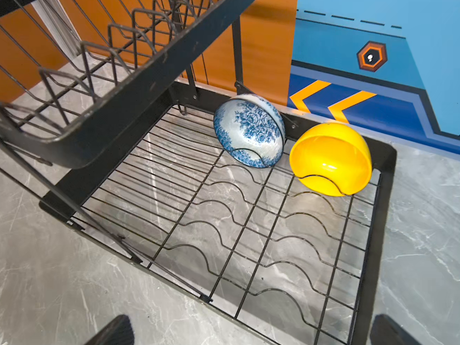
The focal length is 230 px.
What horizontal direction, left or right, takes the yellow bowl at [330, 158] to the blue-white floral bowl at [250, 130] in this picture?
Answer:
left
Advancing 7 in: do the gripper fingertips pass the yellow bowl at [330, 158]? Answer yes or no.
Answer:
no
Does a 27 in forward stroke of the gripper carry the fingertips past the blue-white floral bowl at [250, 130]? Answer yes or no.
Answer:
yes
